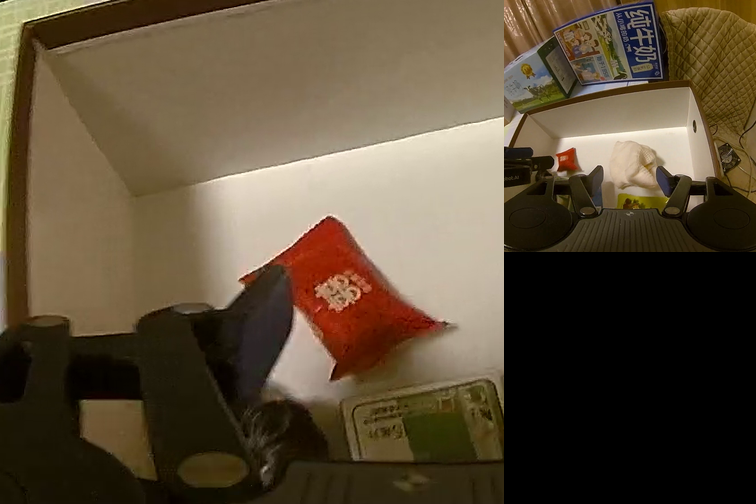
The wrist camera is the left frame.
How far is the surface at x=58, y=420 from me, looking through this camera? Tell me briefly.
It's roughly 7.7 cm from the lens.
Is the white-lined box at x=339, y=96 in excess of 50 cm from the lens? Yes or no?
No.
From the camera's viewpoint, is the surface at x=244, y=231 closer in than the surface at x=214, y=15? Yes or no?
No.
